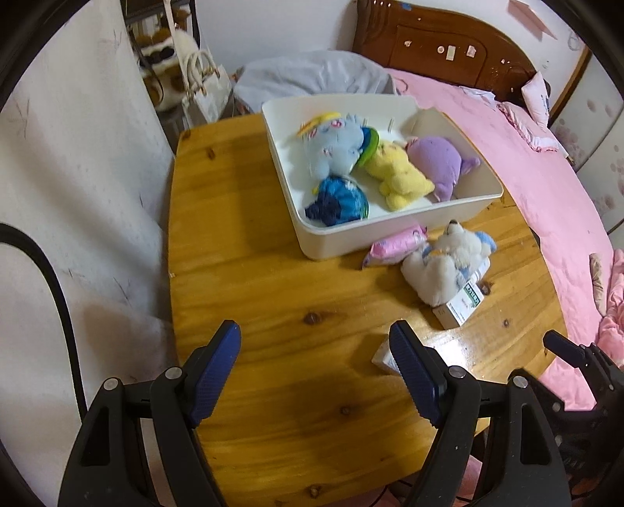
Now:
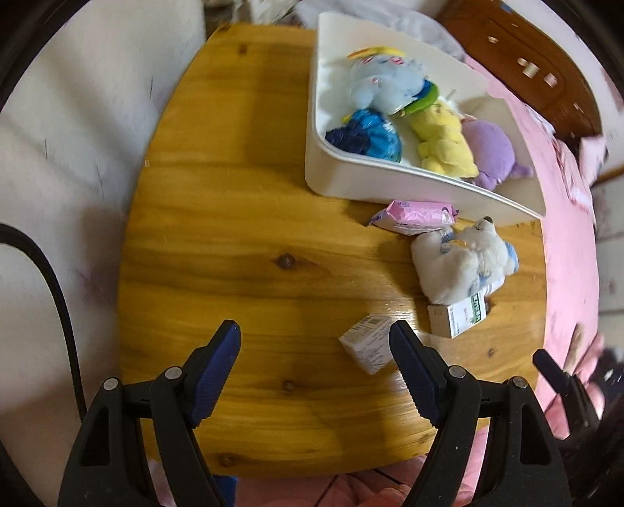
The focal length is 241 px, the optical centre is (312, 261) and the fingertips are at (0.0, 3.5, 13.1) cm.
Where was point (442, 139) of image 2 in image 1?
[394, 175]
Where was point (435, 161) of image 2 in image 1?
[395, 195]
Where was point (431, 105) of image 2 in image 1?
[376, 149]
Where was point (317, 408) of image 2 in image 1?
[375, 421]
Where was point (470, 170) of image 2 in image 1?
[427, 187]
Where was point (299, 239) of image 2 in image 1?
[315, 298]
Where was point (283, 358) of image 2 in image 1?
[334, 391]
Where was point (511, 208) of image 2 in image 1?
[468, 203]
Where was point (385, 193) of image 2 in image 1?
[365, 240]
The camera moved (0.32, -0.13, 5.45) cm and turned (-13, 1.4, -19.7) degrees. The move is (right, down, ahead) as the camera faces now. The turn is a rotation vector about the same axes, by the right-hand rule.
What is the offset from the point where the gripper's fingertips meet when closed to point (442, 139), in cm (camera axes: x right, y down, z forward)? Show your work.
Same point in image 1: (394, 175)
Lens distortion: too large to triangulate
Depth ≈ 19.6 cm
Right of the camera ≈ 13.2 cm
Down from the camera ≈ -12.4 cm
Offset = (right, down, depth) − fingertips = (13.2, -12.4, 19.6) − (0.0, 3.5, 13.1) = (13.2, -15.9, 6.5) cm
Between the fingers? no
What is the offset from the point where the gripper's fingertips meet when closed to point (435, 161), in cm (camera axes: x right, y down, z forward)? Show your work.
Same point in image 1: (395, 195)
Lens distortion: too large to triangulate
Depth ≈ 21.6 cm
Right of the camera ≈ 13.0 cm
Down from the camera ≈ -10.6 cm
Offset = (right, down, depth) − fingertips = (13.0, -10.6, 21.6) − (0.0, 3.5, 13.1) = (13.0, -14.1, 8.5) cm
Between the fingers? no
